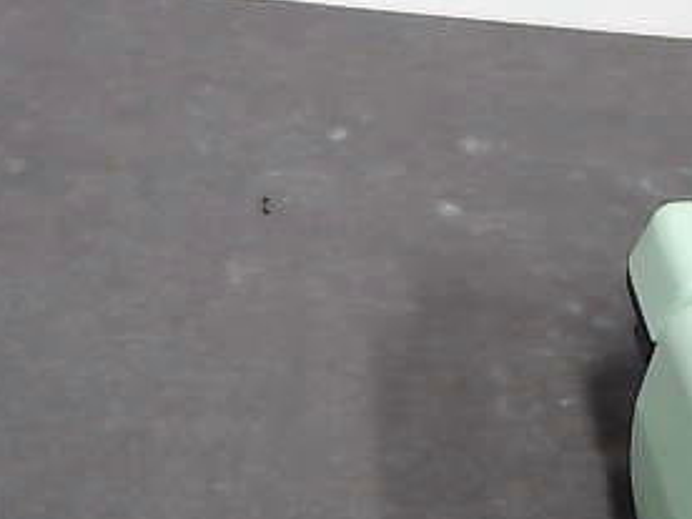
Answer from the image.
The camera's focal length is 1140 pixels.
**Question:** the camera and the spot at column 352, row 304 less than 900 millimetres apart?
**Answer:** yes

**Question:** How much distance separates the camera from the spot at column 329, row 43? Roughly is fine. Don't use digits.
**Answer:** six hundred forty-three millimetres

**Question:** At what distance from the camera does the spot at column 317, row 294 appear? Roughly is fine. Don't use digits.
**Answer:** four hundred three millimetres

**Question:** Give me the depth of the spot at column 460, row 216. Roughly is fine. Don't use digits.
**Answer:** four hundred sixty-eight millimetres

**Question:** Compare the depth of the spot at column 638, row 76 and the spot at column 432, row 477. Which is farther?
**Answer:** the spot at column 638, row 76

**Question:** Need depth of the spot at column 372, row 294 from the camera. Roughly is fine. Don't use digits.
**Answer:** four hundred six millimetres

